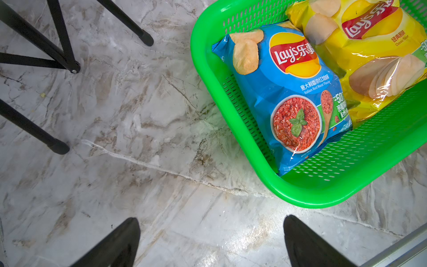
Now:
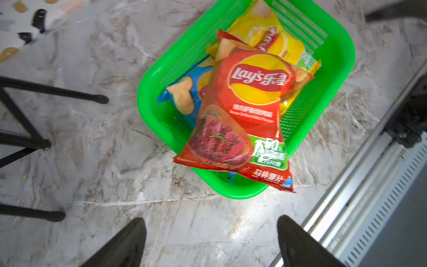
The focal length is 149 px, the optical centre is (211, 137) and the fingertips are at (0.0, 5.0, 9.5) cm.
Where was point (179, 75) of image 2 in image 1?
[245, 28]
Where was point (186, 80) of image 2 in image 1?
[257, 32]
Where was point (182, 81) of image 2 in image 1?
[251, 31]
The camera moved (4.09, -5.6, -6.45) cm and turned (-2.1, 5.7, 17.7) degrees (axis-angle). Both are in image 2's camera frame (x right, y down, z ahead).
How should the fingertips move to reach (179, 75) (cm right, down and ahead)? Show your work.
Match in image 1: (245, 28)
Lens distortion: small
Without the rotation = (245, 28) rotated by (2.1, -5.7, -17.7) degrees = (195, 17)
Shift in y = 17 - 75 = -58 px
Pixels from centre = 17 - 137 = -120 px
Depth = (focal length * move down - pixels from centre * move ahead) / shift = (149 * (-5.6) - (-120) * (-6.45)) / (-58) = (-834.4 - 774) / (-58) = -1608.4 / (-58) = 27.7 cm
Right of the camera ~ -6.0 cm
Down from the camera ~ -10.9 cm
From the fingertips = (right, down, depth) - fingertips = (-6.0, -10.9, 27.7) - (0.0, 5.0, 9.5) = (-6.0, -15.9, 18.2) cm
Between the fingers? no
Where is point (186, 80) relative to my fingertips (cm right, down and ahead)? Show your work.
Match in image 1: (257, 32)
Lens distortion: small
Without the rotation = (257, 32) rotated by (2.1, -5.7, -17.7) degrees = (207, 18)
Shift in y = 18 - 80 = -62 px
Pixels from centre = 18 - 137 = -119 px
Depth = (focal length * move down - pixels from centre * move ahead) / shift = (149 * (-5.6) - (-119) * (-6.45)) / (-62) = (-834.4 - 767.55) / (-62) = -1601.95 / (-62) = 25.8 cm
Right of the camera ~ -4.3 cm
Down from the camera ~ -9.3 cm
From the fingertips = (right, down, depth) - fingertips = (-4.3, -9.3, 25.8) - (0.0, 5.0, 9.5) = (-4.3, -14.3, 16.3) cm
Between the fingers? no
